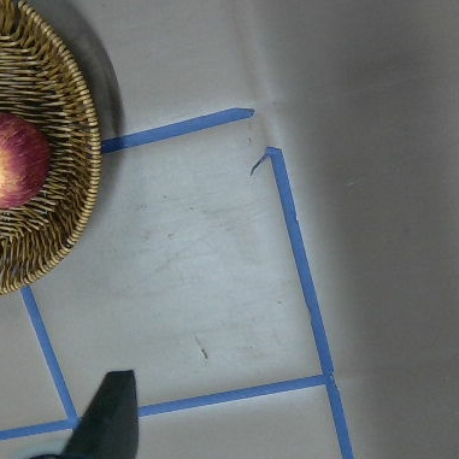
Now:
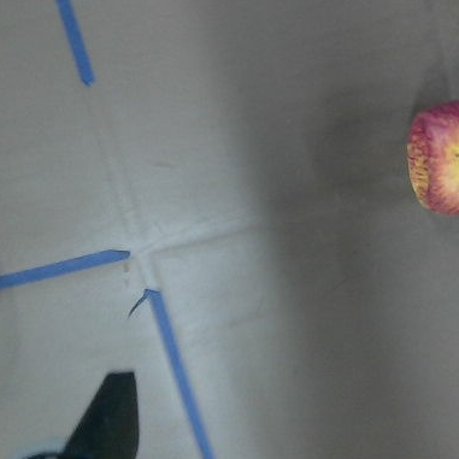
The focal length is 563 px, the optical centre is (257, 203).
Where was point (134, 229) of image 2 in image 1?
[259, 88]
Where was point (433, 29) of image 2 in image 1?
out of view
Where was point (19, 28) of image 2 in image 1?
out of view
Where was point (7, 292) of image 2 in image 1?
[135, 150]
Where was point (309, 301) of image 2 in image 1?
[423, 159]
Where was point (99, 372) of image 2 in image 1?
[219, 230]
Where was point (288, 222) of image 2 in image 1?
[409, 80]
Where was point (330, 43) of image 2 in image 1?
out of view
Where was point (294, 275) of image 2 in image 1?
[411, 133]
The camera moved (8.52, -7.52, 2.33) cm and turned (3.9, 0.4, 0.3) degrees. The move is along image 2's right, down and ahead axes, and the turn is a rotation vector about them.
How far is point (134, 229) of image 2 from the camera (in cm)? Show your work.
In image 1: (259, 88)
Lens distortion: small
With the camera's turn undone = (259, 88) rotated by (-3.9, -0.4, -0.3) degrees = (255, 127)
Disparity in x = 255 − 134 = 121 px
Pixels from centre = 255 − 257 = -2 px
Depth = (focal length × move right − pixels from centre × move ahead) / disparity = (563 × 8.52 − (-2) × 2.33) / 121 = (4796.76 − (-4.66)) / 121 = 4801.42 / 121 = 39.7 cm
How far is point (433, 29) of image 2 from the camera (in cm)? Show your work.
In image 1: out of view, so can't triangulate
Depth by eye ≈ 35.9 cm
